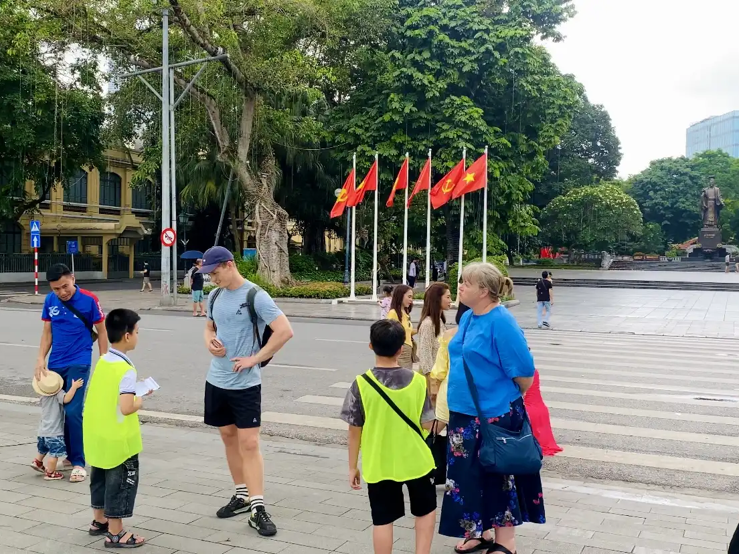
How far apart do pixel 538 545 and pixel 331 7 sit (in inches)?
1103

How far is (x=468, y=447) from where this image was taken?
400 cm

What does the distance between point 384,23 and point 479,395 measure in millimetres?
30675

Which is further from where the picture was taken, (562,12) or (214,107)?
(562,12)

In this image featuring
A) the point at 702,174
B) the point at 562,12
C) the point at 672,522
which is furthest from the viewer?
the point at 702,174

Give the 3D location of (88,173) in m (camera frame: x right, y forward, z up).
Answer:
(-18.00, 49.28, 6.62)

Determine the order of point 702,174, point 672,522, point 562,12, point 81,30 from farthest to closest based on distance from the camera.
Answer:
point 702,174
point 562,12
point 81,30
point 672,522

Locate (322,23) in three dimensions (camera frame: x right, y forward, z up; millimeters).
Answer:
(-1733, 28940, 9438)

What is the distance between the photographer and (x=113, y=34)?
1041 inches

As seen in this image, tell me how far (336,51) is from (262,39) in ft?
18.4

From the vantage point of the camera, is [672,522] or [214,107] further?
[214,107]

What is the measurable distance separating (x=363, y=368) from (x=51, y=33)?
19.8 meters

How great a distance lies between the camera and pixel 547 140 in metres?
35.8

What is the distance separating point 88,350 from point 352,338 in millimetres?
10587

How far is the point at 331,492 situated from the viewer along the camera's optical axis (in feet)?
18.2

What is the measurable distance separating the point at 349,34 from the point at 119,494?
99.1 feet

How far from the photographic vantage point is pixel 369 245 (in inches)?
1620

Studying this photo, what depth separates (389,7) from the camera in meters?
33.2

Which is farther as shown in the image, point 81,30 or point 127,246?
point 127,246

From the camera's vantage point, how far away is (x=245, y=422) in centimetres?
479

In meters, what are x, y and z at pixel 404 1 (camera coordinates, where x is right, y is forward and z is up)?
(1.56, 34.96, 12.31)

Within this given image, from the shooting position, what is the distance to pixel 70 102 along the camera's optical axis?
33607 mm

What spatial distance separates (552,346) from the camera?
15407 mm
